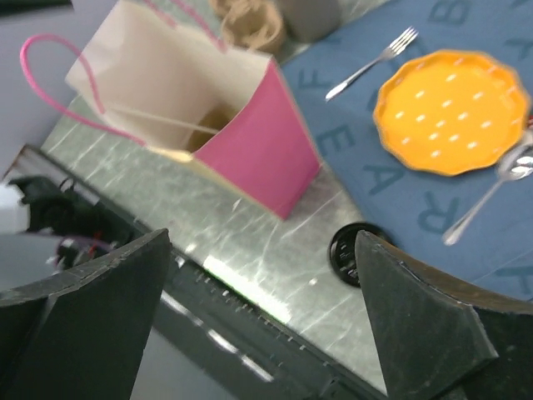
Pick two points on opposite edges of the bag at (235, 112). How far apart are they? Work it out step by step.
Physical size: about 29.9 cm
Endpoints: (89, 42), (315, 151)
Size in the image = sqrt((315 - 89)^2 + (151 - 42)^2) = 251 px
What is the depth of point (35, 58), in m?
0.686
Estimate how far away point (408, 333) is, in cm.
9.1
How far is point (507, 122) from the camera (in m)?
0.450
